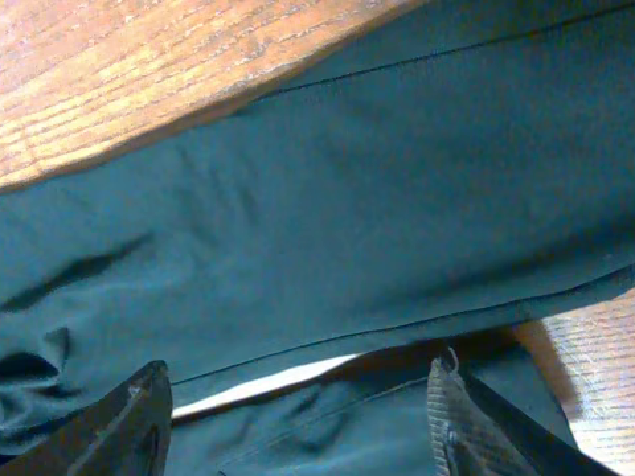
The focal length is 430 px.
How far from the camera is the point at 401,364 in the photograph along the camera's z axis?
21.8cm

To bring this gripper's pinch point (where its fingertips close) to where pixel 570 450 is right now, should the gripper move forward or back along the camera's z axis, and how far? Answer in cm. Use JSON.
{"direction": "back", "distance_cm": 3.4}

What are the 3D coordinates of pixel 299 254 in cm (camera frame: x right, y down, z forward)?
(-0.9, 0.8, 21.0)

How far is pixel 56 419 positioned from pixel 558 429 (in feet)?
1.023

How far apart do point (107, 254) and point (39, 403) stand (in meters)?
0.136

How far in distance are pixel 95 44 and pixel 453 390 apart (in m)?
0.213

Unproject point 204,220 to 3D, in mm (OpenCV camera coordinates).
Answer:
(-58, -9, 216)

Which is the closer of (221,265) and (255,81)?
(255,81)

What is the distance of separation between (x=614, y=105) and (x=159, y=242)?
8.30 inches

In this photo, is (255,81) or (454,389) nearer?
(454,389)

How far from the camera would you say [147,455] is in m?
0.081

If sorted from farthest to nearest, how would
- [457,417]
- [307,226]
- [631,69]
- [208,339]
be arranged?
1. [208,339]
2. [307,226]
3. [631,69]
4. [457,417]

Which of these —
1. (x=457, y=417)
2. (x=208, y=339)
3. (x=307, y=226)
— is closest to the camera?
(x=457, y=417)

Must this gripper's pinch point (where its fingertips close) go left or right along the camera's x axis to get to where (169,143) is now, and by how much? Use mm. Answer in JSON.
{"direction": "left", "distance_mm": 67}

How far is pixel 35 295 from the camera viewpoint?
26.1 centimetres

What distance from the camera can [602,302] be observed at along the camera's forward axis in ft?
0.611

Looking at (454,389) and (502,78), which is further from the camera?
(502,78)

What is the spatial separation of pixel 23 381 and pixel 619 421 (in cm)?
34.9

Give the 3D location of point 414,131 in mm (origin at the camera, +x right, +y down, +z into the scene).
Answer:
(40, -44, 179)

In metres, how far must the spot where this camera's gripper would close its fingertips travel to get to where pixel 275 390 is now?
0.158

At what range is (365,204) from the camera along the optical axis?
0.194m

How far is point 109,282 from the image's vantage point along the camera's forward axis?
0.800ft

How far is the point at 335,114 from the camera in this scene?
0.603 feet

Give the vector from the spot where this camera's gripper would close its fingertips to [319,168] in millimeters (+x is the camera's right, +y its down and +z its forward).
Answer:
(6, -66, 99)

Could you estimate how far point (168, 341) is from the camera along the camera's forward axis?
0.816 ft

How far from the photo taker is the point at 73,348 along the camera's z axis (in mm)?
267

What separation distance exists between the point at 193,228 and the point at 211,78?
2.91 inches
